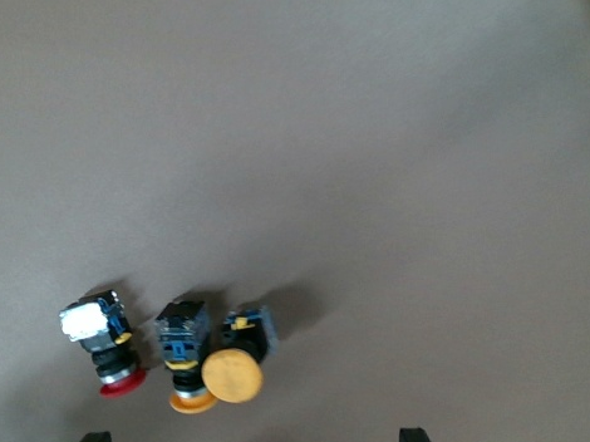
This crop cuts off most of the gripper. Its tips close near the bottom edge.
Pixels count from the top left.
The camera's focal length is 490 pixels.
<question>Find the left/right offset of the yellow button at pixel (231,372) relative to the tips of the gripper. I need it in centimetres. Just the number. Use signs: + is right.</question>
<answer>-2.4</answer>
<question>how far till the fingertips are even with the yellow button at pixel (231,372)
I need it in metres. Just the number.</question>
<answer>0.144</answer>
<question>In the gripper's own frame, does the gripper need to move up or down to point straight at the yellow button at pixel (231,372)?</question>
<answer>down</answer>
